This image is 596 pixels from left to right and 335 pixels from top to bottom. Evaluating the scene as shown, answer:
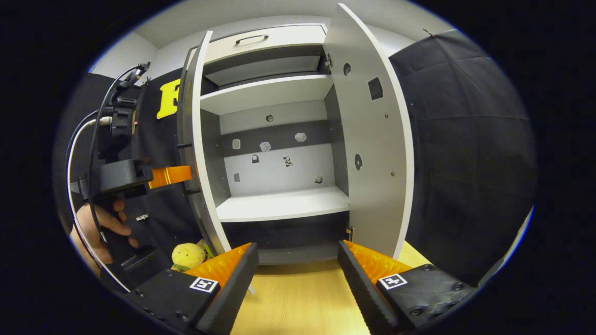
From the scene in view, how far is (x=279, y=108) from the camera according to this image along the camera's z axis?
577 millimetres

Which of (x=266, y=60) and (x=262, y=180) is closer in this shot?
(x=266, y=60)

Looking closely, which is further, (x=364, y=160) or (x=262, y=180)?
(x=262, y=180)

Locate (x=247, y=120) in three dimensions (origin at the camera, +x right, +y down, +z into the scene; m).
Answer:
(-0.195, -0.209, 0.583)

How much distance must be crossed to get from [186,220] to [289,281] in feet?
2.173

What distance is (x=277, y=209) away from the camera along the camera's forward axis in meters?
0.443

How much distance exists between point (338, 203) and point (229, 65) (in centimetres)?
61.9

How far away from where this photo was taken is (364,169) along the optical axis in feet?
0.971

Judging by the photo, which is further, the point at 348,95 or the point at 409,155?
the point at 348,95

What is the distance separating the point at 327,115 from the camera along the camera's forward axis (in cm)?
56.5

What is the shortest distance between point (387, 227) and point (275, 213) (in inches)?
11.26

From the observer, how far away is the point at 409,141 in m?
0.161

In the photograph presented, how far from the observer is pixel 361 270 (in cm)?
8.4

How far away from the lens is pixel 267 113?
0.580m

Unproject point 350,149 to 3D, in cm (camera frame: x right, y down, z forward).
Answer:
(11.9, -4.6, 35.5)

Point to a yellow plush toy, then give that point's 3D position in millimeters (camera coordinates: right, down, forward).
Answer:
(187, 254), at (-407, 362, 414)

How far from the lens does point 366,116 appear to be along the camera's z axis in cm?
24.8

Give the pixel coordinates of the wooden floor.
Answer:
[299, 305]

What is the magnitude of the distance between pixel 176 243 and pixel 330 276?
91.4cm
